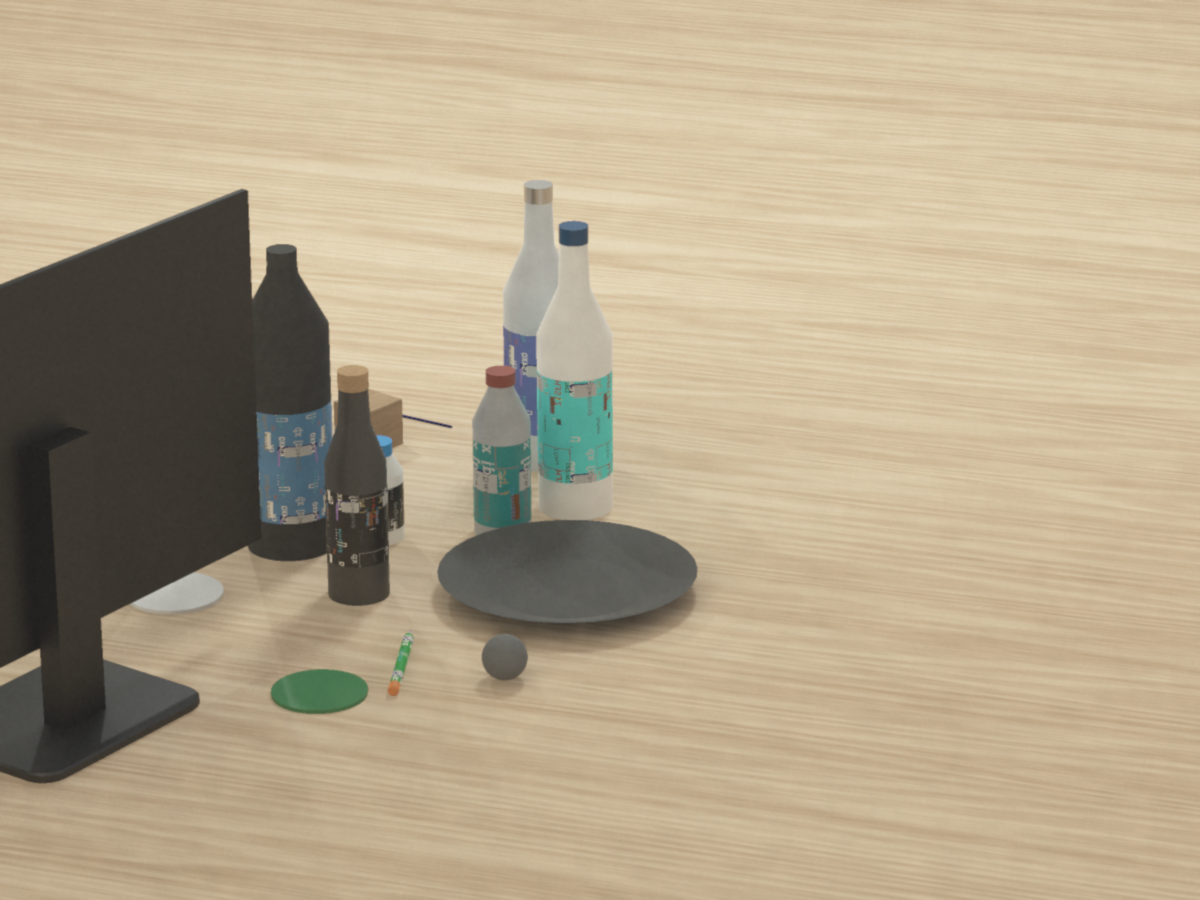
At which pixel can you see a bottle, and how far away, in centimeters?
(356, 499), 404.6 centimeters

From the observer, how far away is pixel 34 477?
372.9 cm

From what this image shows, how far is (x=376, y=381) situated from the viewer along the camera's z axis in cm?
465.3

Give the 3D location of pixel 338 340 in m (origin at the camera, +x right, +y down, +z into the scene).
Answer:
(-0.294, -0.123, 4.774)

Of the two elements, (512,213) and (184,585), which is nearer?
(184,585)

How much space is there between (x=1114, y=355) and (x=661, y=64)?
1.241 m

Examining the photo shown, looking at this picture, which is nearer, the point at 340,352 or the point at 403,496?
the point at 403,496

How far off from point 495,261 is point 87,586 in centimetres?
132.2

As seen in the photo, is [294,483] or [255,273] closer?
[294,483]

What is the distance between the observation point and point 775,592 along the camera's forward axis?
411.1 centimetres

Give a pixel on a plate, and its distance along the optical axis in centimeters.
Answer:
(567, 571), 415.2 centimeters

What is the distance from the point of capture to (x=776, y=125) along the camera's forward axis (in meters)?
5.516

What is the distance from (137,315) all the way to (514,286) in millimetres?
632

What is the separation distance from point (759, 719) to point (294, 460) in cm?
58.6

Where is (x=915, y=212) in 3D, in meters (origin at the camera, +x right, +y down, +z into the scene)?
(0.385, -0.290, 5.183)

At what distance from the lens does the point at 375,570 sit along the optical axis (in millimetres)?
4080

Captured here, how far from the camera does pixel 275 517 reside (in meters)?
4.173

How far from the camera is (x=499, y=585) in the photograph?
4.121m

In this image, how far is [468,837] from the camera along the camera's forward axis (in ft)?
11.910
